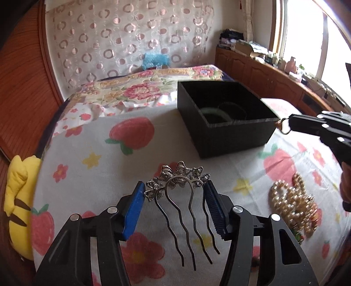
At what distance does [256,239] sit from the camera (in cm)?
10.4

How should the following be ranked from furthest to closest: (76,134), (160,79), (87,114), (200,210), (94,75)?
(94,75), (160,79), (87,114), (76,134), (200,210)

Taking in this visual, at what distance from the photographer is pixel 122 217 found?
0.071 meters

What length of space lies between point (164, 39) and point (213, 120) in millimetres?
1932

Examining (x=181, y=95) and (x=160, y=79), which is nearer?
(x=181, y=95)

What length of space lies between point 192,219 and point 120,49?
200.7 centimetres

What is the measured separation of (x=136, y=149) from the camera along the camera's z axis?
7.32 inches

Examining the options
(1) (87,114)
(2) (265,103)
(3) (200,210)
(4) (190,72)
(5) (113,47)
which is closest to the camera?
(3) (200,210)

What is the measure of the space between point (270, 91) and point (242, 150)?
143.2cm

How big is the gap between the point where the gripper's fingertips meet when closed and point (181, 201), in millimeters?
24

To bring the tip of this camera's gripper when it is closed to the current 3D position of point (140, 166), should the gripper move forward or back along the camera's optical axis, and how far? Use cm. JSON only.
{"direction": "forward", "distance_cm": 3.7}

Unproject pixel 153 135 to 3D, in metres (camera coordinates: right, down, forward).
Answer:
(-0.034, -0.021, 0.204)

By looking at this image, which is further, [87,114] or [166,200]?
[87,114]

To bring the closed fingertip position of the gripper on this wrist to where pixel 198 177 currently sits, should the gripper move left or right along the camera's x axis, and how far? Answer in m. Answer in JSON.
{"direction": "right", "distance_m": 0.022}

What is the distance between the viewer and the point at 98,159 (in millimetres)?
174

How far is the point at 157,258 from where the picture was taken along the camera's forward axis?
0.098 metres

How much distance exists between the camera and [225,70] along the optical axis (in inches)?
66.54

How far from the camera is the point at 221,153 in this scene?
17.5 cm

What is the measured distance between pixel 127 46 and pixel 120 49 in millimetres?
104

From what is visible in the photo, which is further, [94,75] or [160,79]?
[94,75]

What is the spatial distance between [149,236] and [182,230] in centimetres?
3.4

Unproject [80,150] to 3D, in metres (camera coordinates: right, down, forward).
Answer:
(-0.159, 0.001, 0.185)

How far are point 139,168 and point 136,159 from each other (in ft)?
0.053

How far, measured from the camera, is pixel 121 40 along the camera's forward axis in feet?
4.052

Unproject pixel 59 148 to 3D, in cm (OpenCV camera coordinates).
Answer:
(-22.3, -0.2, 18.7)

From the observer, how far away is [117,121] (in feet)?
0.747

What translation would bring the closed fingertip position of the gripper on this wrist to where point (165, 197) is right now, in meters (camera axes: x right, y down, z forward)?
(-0.011, 0.018, 0.011)
